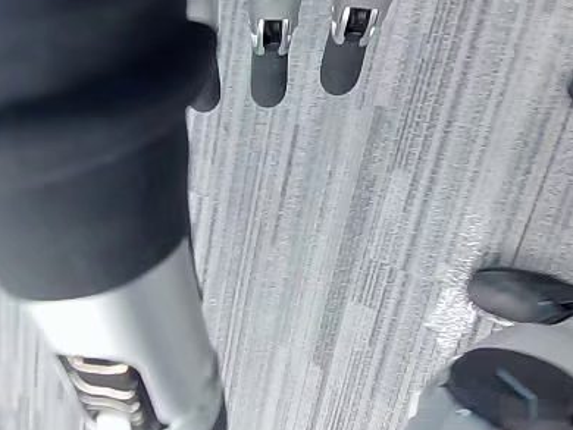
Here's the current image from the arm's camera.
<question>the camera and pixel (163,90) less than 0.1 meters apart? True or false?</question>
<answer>True.</answer>
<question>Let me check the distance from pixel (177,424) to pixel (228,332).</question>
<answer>82.2 centimeters.</answer>
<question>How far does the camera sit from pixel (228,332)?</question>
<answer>85.3 centimeters.</answer>
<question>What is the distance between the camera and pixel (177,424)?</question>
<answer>6.0 centimeters.</answer>
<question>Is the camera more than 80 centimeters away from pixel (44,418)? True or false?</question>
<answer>True.</answer>
